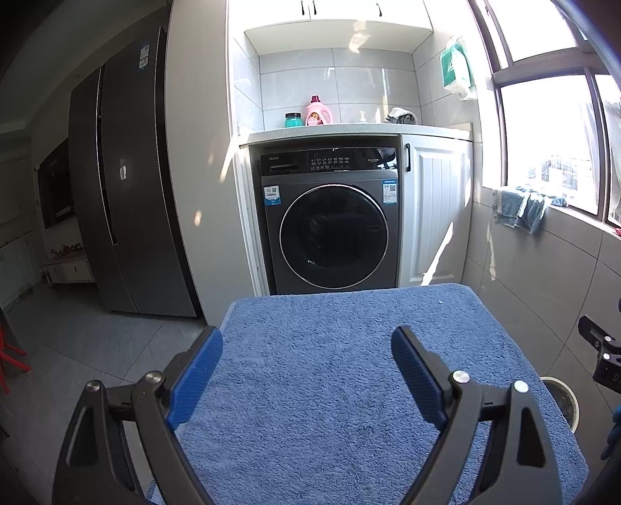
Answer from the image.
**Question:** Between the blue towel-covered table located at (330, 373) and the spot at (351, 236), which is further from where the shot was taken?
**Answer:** spot at (351, 236)

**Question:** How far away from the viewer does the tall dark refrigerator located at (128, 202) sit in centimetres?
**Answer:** 98.3

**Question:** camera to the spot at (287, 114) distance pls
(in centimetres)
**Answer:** 129.7

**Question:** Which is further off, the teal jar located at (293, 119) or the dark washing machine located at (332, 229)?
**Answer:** teal jar

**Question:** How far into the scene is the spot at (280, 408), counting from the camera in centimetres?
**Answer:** 28.6

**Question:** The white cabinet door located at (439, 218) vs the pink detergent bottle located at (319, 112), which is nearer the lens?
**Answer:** white cabinet door

